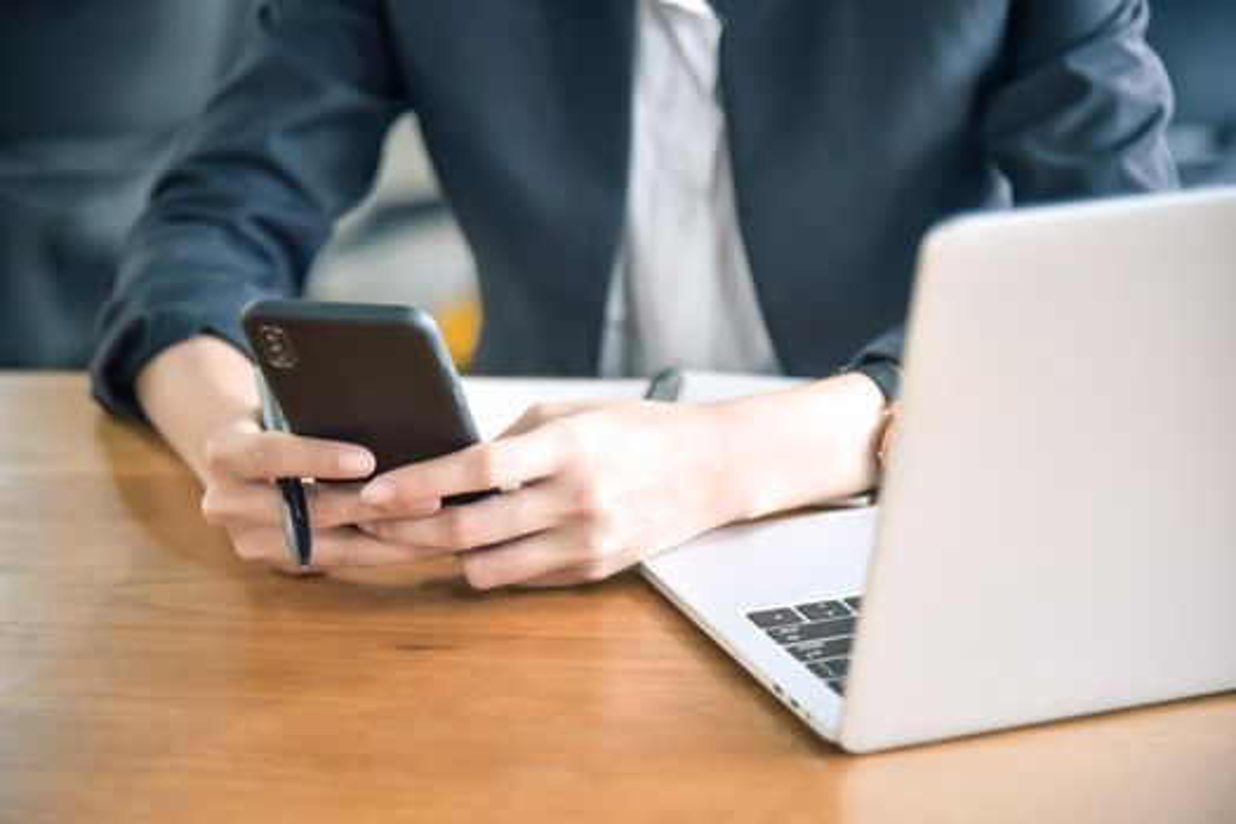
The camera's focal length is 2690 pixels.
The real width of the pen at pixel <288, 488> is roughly 10 millimetres.
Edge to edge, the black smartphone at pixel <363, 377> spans 60 millimetres.
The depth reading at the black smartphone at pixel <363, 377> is 1086 millimetres.
